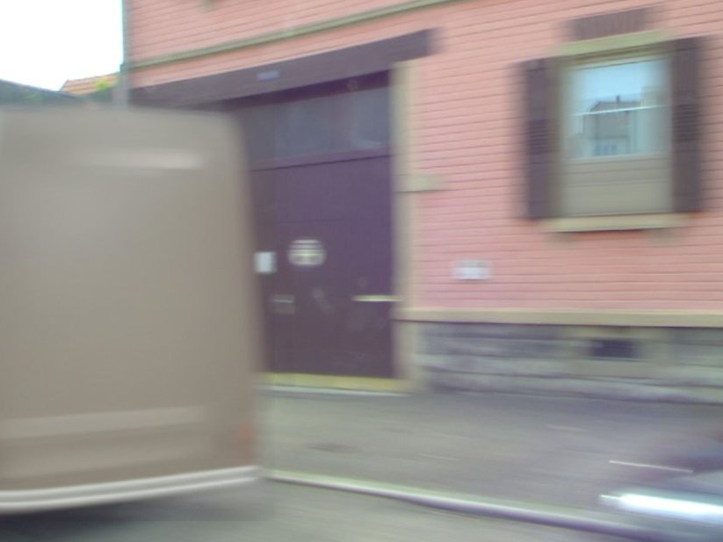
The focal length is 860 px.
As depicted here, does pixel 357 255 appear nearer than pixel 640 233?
No

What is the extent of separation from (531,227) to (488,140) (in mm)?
999

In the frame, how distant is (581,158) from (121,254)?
4945 mm

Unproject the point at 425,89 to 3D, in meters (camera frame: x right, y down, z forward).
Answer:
(0.72, -1.90, 9.43)

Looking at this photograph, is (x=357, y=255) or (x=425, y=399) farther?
(x=357, y=255)

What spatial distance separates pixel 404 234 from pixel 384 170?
0.85 metres

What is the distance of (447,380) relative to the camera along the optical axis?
925 cm

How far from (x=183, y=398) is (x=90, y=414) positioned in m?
0.71

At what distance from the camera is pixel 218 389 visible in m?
6.10

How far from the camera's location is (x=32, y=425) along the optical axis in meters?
4.93

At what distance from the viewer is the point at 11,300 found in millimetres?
4901

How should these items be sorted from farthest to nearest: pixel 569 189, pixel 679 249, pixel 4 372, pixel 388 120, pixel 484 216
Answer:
1. pixel 388 120
2. pixel 484 216
3. pixel 569 189
4. pixel 679 249
5. pixel 4 372

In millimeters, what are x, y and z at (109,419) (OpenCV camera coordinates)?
(-1456, 835, 5206)

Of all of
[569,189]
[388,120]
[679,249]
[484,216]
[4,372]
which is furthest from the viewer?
[388,120]

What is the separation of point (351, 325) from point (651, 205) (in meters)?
3.85

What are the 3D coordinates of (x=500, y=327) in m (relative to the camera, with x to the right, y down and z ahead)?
(1.46, 0.57, 8.89)

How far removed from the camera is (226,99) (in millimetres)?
11303

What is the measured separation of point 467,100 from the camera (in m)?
9.11

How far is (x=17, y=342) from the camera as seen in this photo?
4.92 meters

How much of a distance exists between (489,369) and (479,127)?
245cm

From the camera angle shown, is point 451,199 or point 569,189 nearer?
point 569,189

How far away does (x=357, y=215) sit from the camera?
10232mm

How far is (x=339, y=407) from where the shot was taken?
8.61 meters
